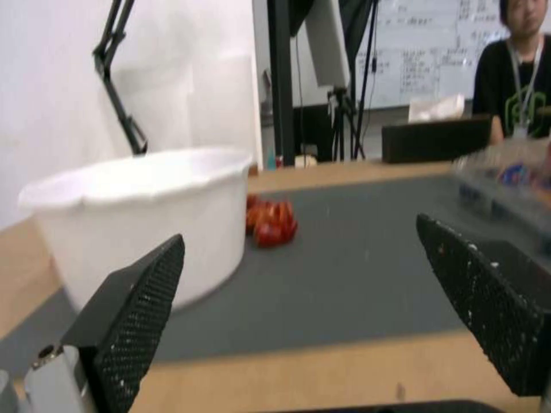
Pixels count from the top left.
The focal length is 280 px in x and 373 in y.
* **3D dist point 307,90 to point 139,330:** 2.710m
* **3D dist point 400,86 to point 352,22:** 1.491m
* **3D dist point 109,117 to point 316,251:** 0.674m
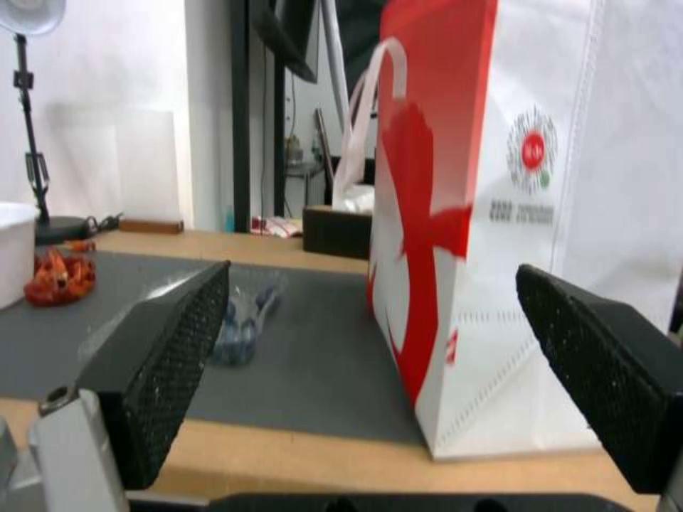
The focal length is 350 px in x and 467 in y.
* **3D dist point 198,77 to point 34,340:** 0.669m
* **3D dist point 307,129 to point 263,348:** 2.604m
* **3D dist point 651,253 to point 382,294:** 0.243m
